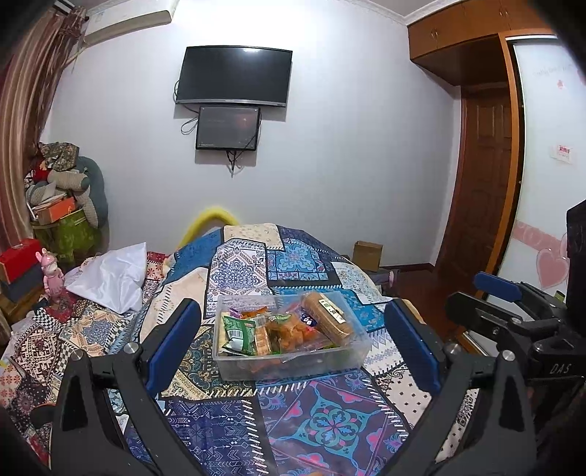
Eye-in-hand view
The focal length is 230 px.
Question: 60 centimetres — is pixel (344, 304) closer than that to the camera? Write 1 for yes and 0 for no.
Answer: 1

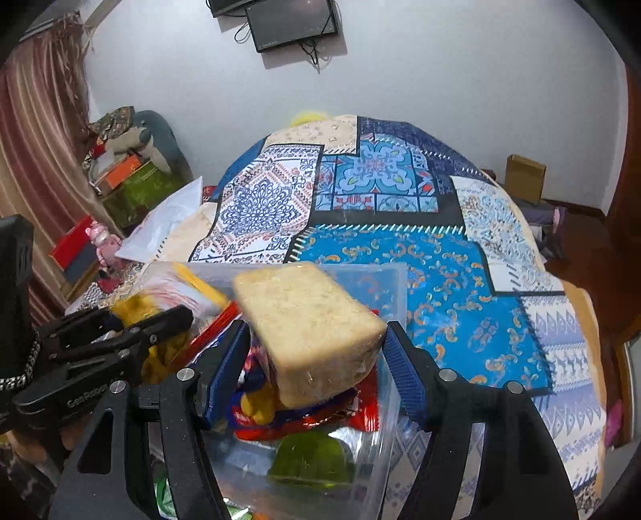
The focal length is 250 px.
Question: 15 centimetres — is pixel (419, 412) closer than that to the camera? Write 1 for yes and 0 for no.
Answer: 1

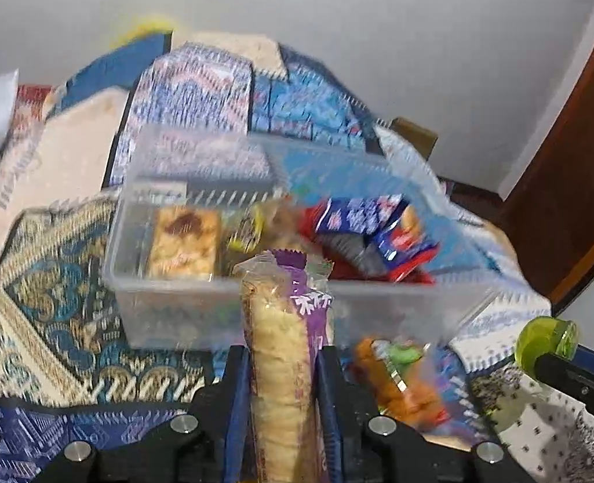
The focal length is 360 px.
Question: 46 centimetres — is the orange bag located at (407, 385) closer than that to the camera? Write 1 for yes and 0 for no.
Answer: 1

